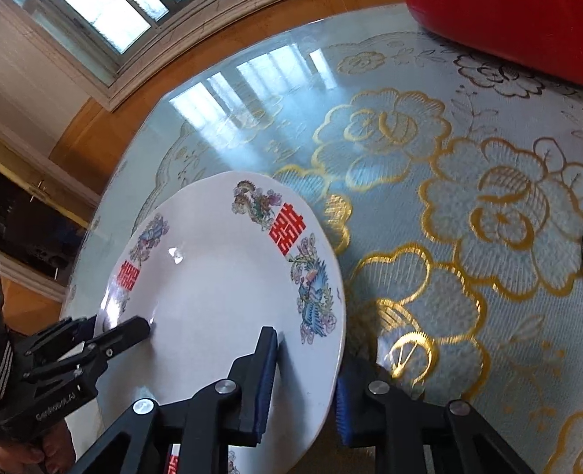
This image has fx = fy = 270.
Please verify whether the lens is less than 6 cm from the spot at pixel 279,358.
Options: No | Yes
-> No
For the log: distance between the spot at pixel 412,130 and the spot at pixel 130,138?
Options: 1073 cm | 325 cm | 179 cm | 591 cm
-> 179 cm
What's the distance to the spot at pixel 195,82 from the camera position?
Options: 48 cm | 114 cm | 74 cm | 31 cm
-> 48 cm
Camera distance of the spot at pixel 382,237?
Options: 8 cm | 14 cm
-> 14 cm
distance camera the spot at pixel 301,185
Options: 2 cm | 9 cm | 19 cm | 4 cm
-> 19 cm
Quick one: depth of the spot at pixel 179,147?
Options: 33 cm | 5 cm | 18 cm | 10 cm
-> 33 cm
From the camera, how far is the spot at pixel 412,130?
Options: 17 cm | 11 cm
-> 17 cm
